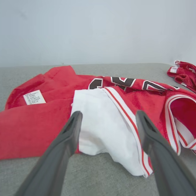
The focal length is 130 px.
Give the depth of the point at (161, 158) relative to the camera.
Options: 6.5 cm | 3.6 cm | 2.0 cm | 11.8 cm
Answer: 6.5 cm
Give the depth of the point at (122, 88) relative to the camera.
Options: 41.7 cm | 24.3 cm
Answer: 24.3 cm
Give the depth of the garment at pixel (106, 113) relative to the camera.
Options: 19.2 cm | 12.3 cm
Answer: 19.2 cm
